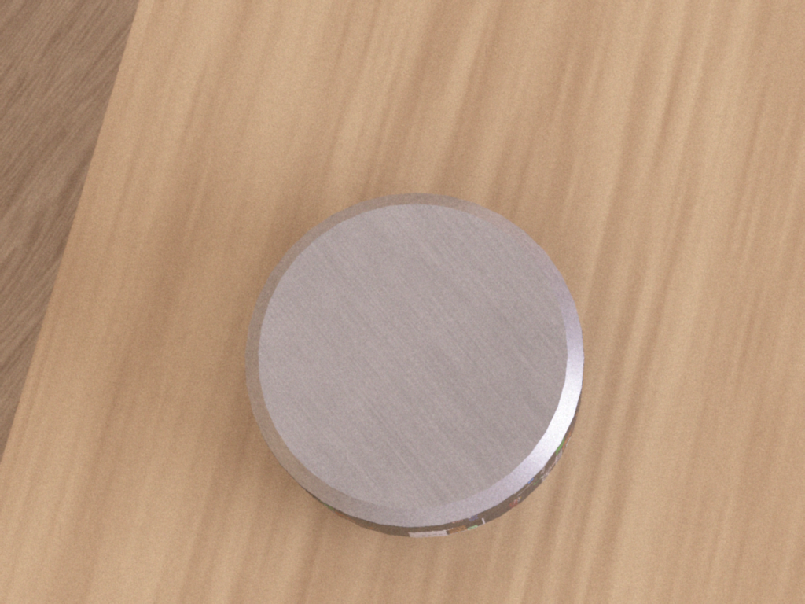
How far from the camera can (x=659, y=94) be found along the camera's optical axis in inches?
20.45

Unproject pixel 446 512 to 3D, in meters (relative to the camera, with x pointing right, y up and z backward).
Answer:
(0.011, -0.051, -0.466)

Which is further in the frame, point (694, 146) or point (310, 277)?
point (694, 146)

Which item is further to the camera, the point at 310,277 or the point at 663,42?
the point at 663,42

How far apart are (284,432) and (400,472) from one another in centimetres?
3.1

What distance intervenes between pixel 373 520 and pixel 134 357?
8.9 cm

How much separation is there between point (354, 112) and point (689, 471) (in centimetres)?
13.3

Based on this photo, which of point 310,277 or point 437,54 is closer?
point 310,277

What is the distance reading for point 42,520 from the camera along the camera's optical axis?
507 mm

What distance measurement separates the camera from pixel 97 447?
1.675 ft

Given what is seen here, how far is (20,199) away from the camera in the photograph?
209.1 centimetres

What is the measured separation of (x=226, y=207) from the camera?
0.522m

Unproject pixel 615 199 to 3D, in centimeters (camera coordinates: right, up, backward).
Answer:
(5.7, 2.8, -51.4)

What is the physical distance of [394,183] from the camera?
0.520 metres

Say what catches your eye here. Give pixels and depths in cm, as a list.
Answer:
- can (416, 364): 47.3 cm

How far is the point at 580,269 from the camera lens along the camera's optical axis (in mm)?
511

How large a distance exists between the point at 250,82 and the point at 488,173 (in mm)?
71

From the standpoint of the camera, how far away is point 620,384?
0.503m
